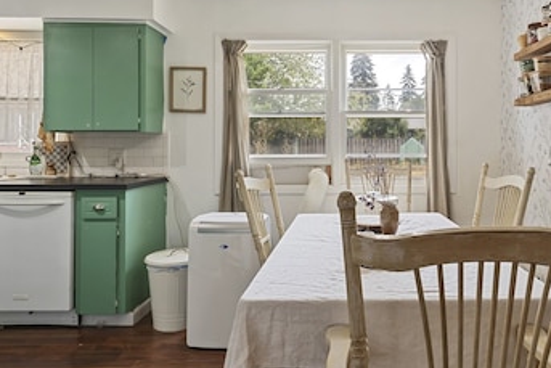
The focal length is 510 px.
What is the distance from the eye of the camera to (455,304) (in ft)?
4.57

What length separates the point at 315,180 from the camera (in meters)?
4.04

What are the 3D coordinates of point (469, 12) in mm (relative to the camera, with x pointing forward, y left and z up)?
(3939, -1607, 1422)

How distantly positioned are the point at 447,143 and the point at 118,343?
2762mm

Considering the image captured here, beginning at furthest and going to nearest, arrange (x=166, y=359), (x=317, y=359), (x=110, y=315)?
1. (x=110, y=315)
2. (x=166, y=359)
3. (x=317, y=359)

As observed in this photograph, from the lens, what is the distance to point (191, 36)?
13.8ft

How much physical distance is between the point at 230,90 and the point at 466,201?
2.12 metres

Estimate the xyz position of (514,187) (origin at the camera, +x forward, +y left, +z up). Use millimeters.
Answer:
(2546, -1266, -19)

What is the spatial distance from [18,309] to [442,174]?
313 cm

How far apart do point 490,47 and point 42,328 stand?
3.90 m

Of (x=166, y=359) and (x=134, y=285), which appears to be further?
(x=134, y=285)

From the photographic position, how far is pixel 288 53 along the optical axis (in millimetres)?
4245

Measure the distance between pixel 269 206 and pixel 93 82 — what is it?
162 cm

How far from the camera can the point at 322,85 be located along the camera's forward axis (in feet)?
13.8

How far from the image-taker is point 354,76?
13.7 ft

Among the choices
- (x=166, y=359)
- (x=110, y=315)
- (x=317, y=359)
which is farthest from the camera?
(x=110, y=315)

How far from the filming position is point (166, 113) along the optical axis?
14.0ft

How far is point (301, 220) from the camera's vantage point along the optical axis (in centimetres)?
283

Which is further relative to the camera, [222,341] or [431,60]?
[431,60]

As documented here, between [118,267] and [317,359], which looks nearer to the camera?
[317,359]

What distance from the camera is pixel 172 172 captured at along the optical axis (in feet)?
14.1

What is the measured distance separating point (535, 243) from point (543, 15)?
2.60 meters

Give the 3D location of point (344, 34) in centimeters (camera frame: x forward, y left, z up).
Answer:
(407, -57, 123)
